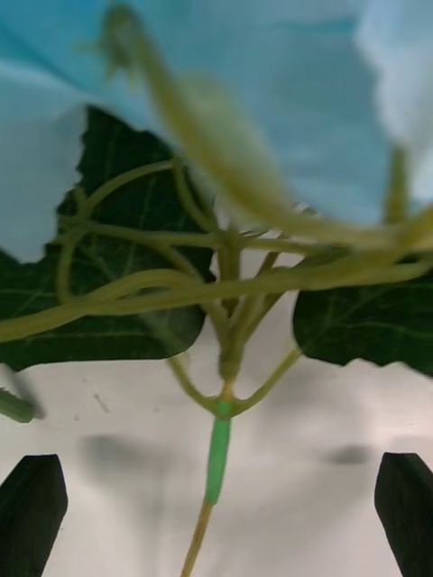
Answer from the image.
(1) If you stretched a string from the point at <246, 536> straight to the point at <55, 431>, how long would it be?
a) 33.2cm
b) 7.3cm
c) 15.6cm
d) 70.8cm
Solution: b) 7.3cm
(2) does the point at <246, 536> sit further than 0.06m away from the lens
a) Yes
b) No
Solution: a) Yes
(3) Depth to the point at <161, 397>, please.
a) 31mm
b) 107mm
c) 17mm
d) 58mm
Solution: b) 107mm
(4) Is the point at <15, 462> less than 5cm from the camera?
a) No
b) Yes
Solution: a) No
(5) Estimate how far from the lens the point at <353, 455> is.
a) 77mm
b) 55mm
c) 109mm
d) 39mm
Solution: c) 109mm
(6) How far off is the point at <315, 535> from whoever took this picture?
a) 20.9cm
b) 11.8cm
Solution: b) 11.8cm
